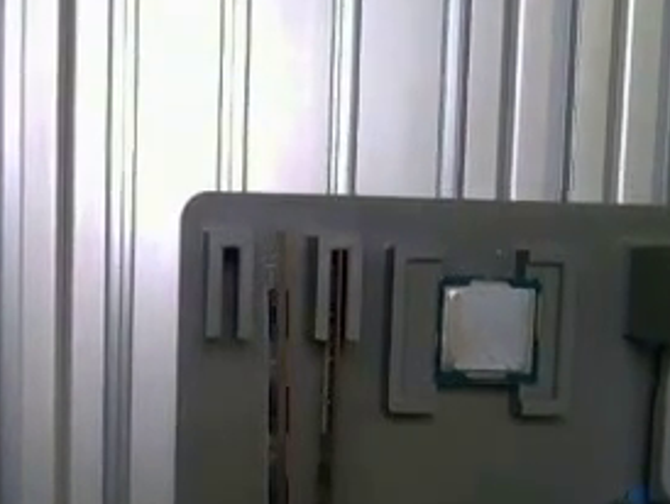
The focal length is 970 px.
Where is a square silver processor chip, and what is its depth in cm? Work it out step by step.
Location: (487, 311)
Opposite edges: (487, 280), (487, 382)
Apparent size = 382 - 280 = 102 px
Actual size: about 3.5 cm
Distance from the camera = focal length * actual size / apparent size = 970 * 3.5 / 102 = 33.3 cm
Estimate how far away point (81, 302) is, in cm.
34.3
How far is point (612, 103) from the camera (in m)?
0.344
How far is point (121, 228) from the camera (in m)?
0.342
